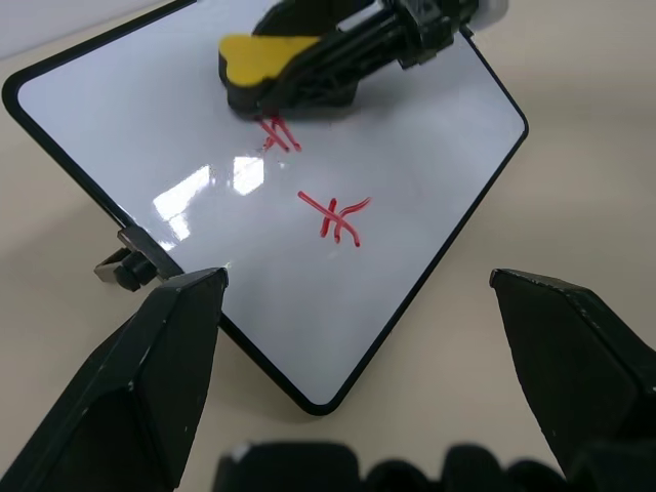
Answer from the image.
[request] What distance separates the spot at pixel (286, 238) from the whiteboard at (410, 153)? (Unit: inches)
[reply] 4.1 in
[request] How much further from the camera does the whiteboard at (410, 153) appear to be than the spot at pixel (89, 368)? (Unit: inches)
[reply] 7.5 in
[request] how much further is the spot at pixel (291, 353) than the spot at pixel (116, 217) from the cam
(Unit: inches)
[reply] 1.0 in
